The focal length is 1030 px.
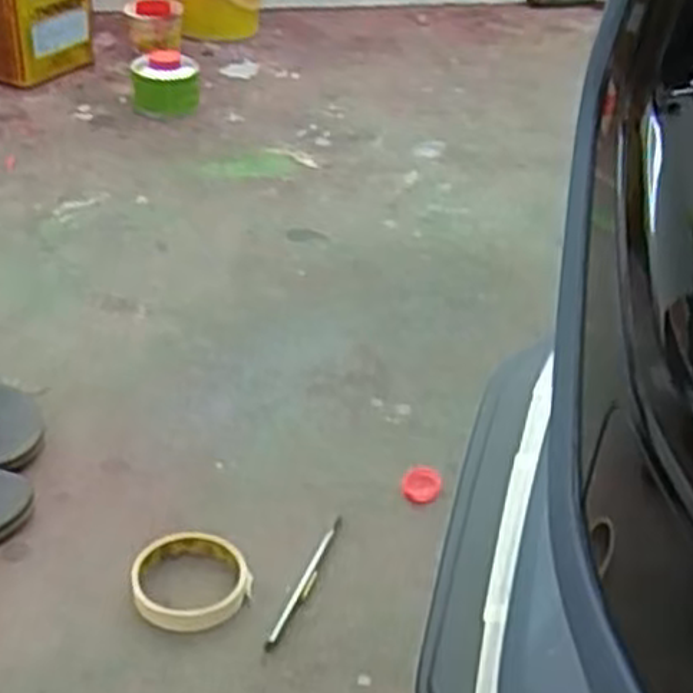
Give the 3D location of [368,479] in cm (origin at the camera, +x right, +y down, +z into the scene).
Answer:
(1.9, 11.6, 88.9)

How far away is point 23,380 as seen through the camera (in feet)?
3.197

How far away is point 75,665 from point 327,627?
180 mm

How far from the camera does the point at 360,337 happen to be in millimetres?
1060

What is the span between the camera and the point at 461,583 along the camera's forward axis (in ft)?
1.840

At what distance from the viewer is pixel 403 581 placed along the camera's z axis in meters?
0.813

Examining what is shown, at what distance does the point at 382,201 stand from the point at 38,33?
62.5 centimetres

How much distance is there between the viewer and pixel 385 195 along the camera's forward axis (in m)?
1.304

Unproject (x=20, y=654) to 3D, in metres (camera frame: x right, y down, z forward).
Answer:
(-0.230, 0.218, 0.732)

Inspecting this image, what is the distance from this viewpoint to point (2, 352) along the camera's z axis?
1033 millimetres

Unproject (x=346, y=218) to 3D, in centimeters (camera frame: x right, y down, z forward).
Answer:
(0.0, -15.6, 125.8)

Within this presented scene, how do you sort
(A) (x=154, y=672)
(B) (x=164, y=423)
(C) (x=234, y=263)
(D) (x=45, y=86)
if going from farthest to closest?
(D) (x=45, y=86)
(C) (x=234, y=263)
(B) (x=164, y=423)
(A) (x=154, y=672)

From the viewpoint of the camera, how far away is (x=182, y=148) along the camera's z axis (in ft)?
4.639

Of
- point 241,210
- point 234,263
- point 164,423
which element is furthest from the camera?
point 241,210

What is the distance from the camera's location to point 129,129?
1.441 meters

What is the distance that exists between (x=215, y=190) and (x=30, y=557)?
2.010 ft

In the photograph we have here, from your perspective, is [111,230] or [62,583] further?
[111,230]

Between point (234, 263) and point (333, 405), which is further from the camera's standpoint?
point (234, 263)

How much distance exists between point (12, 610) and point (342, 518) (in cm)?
26.5

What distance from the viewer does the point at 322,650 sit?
0.740m

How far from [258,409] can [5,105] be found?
0.771 m

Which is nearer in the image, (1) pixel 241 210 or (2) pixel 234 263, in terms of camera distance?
(2) pixel 234 263

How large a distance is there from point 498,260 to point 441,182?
0.563 feet
